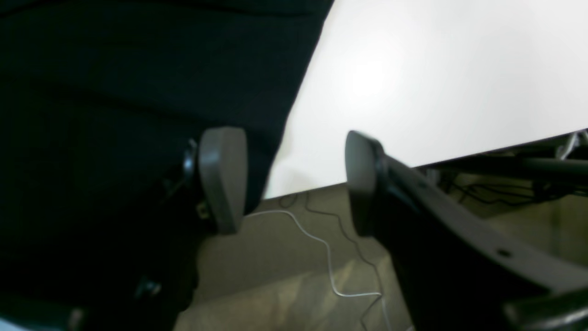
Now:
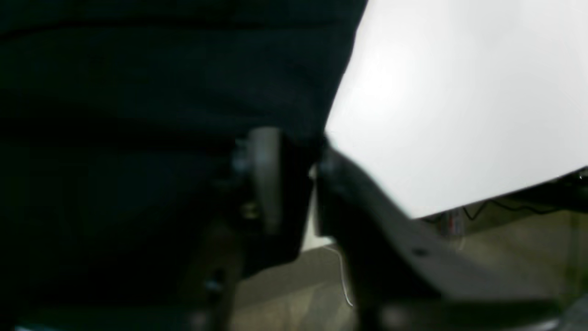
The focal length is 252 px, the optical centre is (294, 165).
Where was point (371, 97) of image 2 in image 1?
[340, 74]
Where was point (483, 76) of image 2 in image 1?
[429, 63]
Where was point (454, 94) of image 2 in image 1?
[406, 76]
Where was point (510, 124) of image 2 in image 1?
[450, 102]
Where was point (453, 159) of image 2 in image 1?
[404, 127]
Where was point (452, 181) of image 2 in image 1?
[403, 144]
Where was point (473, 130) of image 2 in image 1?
[420, 105]
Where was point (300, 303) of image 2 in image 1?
[288, 290]
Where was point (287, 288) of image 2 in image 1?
[276, 276]
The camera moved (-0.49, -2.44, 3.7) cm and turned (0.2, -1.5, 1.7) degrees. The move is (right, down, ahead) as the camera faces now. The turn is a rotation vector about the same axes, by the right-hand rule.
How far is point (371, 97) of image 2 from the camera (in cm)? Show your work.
Match in image 1: (340, 74)
Lens distortion: small
With the camera's turn undone = (340, 74) rotated by (-0.2, 1.5, -1.7) degrees = (344, 73)
Shift in x = 344 − 371 = -27 px
Pixels from centre = 344 − 294 = 50 px
Depth = (focal length × move right − pixels from centre × move ahead) / shift = (252 × (-0.49) − 50 × 3.7) / (-27) = (-123.48 − 185) / (-27) = -308.48 / (-27) = 11.4 cm
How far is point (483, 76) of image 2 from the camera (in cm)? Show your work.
Match in image 1: (429, 63)
Lens distortion: small
With the camera's turn undone = (429, 63) rotated by (-0.2, 1.5, -1.7) degrees = (434, 58)
Shift in x = 434 − 483 = -49 px
Pixels from centre = 434 − 294 = 140 px
Depth = (focal length × move right − pixels from centre × move ahead) / shift = (252 × (-0.49) − 140 × 3.7) / (-49) = (-123.48 − 518) / (-49) = -641.48 / (-49) = 13.1 cm
